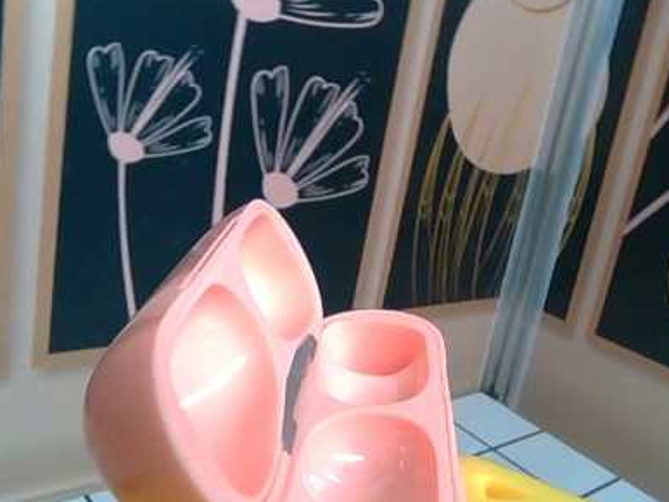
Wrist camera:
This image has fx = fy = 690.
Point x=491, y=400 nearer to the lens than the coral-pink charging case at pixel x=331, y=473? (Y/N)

N

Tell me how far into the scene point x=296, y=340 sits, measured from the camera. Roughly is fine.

0.09 m or so.

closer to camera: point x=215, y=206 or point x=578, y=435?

Pretty sure it's point x=215, y=206.

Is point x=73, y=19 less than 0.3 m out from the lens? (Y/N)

N

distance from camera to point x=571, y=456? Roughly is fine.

0.75 m.

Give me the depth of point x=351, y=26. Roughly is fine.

0.61 m.

